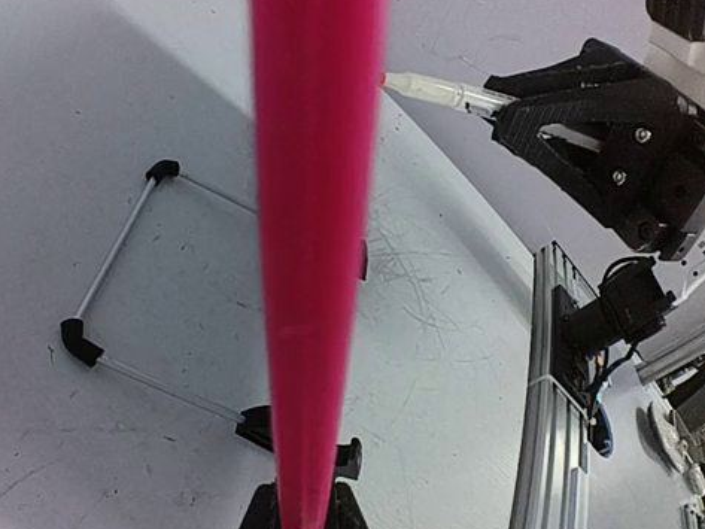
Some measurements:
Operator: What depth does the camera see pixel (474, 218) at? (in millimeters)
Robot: 657mm
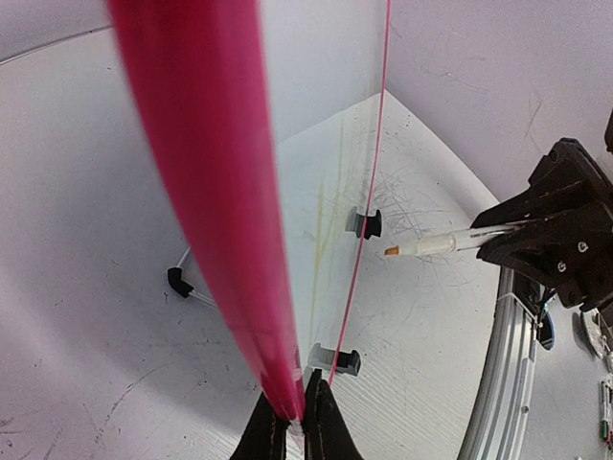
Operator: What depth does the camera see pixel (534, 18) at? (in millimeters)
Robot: 413mm
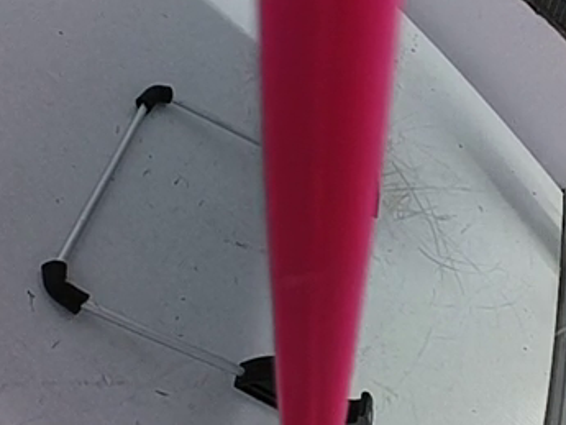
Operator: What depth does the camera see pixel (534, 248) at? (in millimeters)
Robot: 548mm
